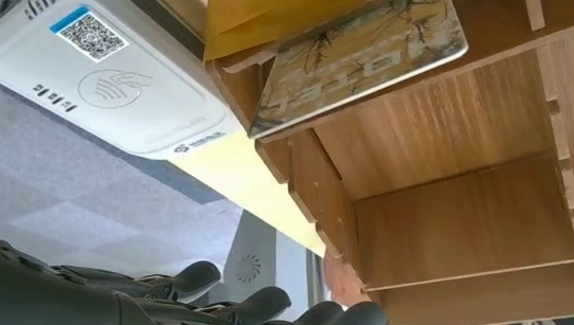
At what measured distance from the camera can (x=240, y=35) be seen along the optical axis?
164mm

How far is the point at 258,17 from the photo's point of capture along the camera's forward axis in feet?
0.532

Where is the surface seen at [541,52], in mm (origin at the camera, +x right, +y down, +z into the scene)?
(77, -33, 143)

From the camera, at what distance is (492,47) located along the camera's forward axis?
146mm

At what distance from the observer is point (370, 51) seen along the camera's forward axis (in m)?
0.121

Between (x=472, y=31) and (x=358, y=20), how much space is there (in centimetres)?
4.0

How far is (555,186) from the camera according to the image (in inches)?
8.25

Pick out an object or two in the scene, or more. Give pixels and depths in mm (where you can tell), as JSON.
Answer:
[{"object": "patterned room key card", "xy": [363, 55], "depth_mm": 121}, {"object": "white card reader", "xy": [105, 76]}]

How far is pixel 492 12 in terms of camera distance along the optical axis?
0.499 ft

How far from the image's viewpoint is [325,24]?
147mm

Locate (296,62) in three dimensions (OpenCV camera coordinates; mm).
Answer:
(3, -30, 141)

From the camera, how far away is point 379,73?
109 millimetres
